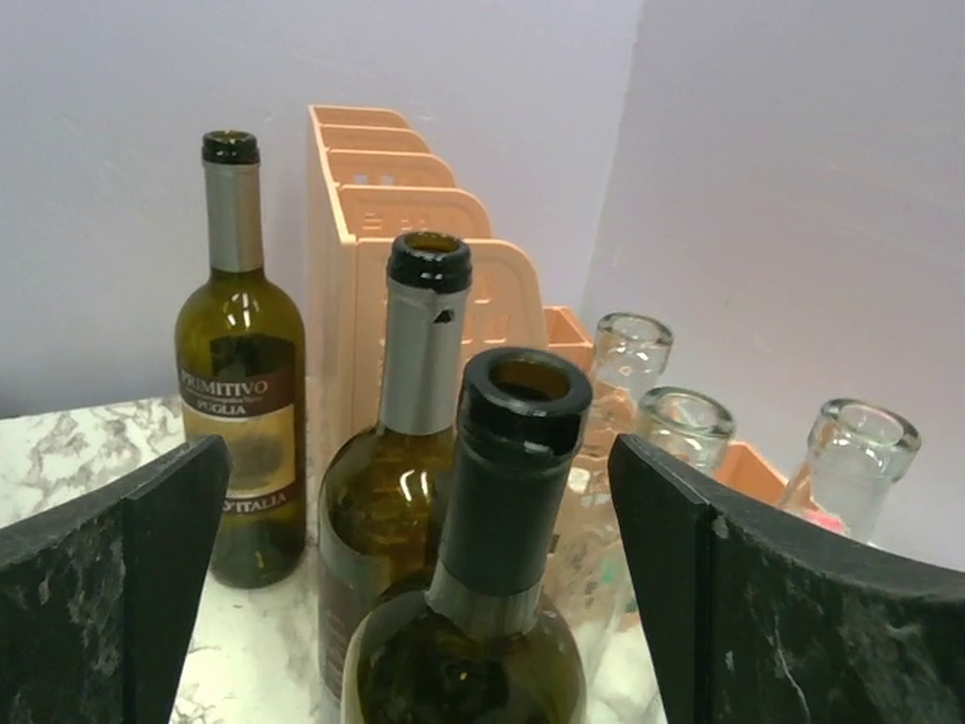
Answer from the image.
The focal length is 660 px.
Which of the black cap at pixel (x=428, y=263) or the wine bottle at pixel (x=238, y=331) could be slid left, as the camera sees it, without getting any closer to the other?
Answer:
the wine bottle
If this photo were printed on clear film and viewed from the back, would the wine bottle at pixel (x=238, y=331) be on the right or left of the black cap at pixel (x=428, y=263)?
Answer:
right
